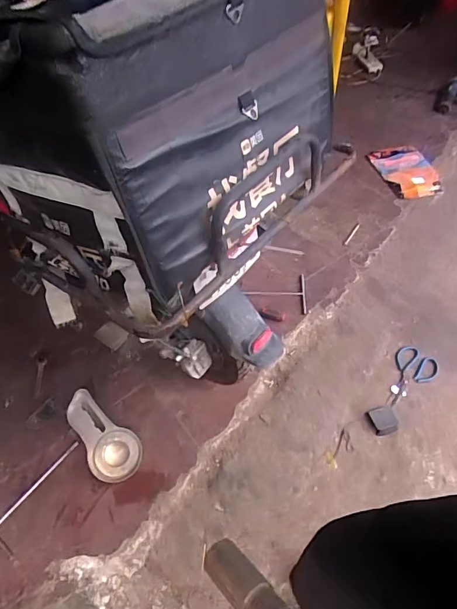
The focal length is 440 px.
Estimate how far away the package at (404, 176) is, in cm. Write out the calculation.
Edges: (367, 155), (441, 191)
True size ≈ 30.1 cm
Size in pixels = √((441 − 367)² + (191 − 155)²) = 82 px
Depth = focal length × true size ÷ size in pixels = 440 × 30.1 ÷ 82 = 161.5 cm
